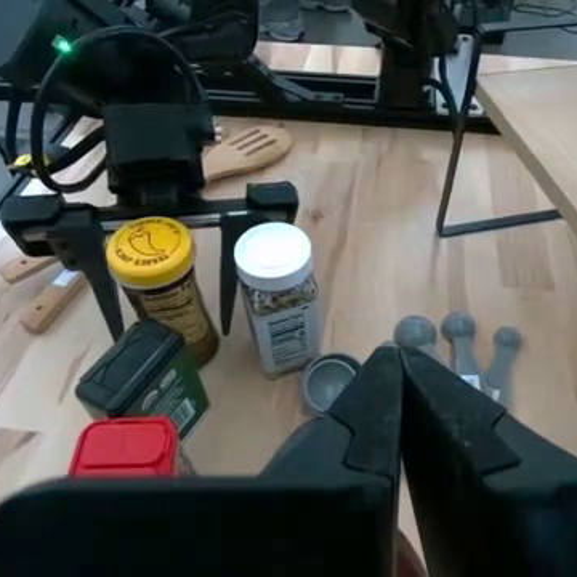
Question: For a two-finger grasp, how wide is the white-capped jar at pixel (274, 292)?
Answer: 4.5 centimeters

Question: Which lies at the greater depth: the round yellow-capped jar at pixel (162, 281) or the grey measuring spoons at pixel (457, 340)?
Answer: the grey measuring spoons

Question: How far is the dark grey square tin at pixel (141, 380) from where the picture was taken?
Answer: 27.7 centimeters

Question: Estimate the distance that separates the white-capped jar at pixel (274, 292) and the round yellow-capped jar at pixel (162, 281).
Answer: 6.3 centimeters

